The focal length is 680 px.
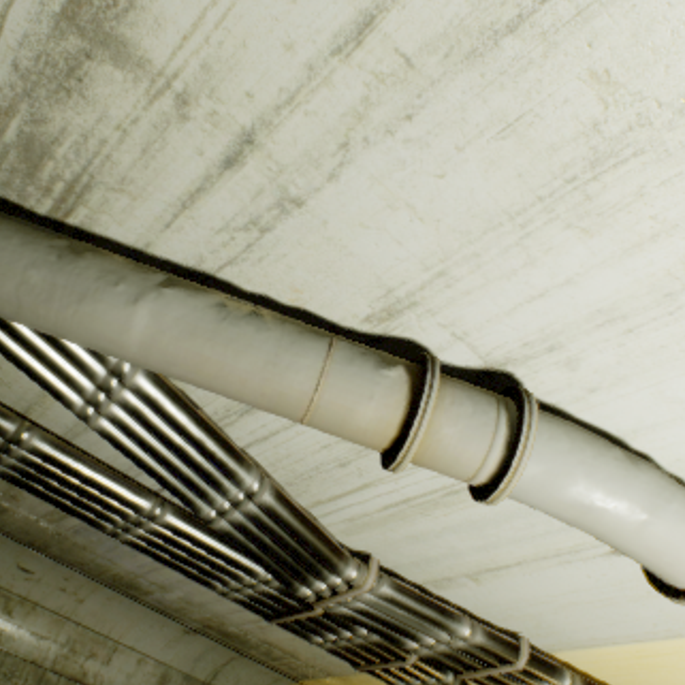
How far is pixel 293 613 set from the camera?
10.4 feet

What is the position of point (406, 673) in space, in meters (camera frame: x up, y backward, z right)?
(-1.66, -3.46, 0.32)

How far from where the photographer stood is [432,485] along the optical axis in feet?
7.69

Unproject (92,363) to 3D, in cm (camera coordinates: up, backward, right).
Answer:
(-6, -197, -73)

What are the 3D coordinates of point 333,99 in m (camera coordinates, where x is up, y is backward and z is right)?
(0.49, -1.36, -0.02)

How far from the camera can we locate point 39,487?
2.76 meters

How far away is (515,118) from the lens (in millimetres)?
1321

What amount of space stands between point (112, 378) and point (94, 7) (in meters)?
1.06

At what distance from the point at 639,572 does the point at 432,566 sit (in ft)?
2.51

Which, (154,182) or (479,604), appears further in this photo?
(479,604)

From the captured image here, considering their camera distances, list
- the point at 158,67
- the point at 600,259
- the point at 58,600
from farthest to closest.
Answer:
the point at 58,600 > the point at 600,259 > the point at 158,67

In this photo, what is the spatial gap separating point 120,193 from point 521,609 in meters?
2.35

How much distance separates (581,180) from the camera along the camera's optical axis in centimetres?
139

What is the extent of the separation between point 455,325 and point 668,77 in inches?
29.3

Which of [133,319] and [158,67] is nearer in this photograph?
[158,67]

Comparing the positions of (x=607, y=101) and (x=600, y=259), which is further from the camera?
(x=600, y=259)

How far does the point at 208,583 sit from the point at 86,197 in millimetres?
2069

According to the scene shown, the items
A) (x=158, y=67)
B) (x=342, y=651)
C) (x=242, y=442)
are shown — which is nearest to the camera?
(x=158, y=67)

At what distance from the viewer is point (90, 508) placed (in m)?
2.78

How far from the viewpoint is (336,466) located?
7.79ft

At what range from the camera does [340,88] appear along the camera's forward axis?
1.34 meters

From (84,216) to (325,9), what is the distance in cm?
85

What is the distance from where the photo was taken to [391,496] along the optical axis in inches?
96.4
